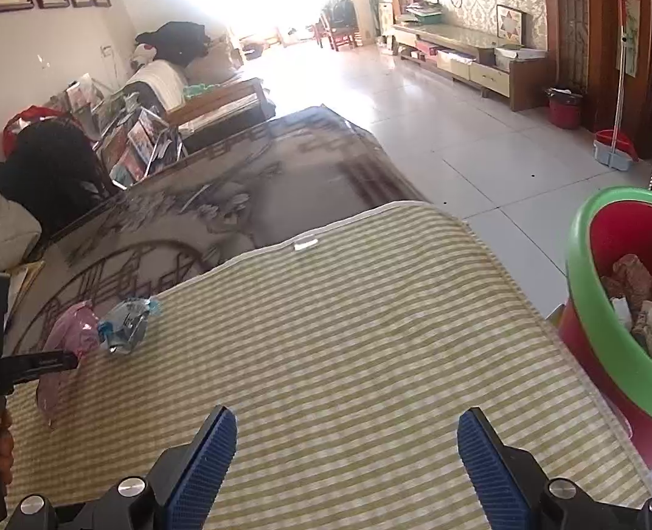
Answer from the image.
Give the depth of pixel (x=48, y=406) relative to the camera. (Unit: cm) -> Around 31cm.
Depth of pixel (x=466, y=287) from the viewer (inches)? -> Around 12in.
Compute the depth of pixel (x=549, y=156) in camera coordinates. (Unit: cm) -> Around 170cm.
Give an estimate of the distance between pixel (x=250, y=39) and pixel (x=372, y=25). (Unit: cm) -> Around 172cm.
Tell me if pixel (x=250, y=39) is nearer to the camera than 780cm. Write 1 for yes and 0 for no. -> 1
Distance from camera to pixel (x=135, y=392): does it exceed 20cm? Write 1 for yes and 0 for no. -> 1
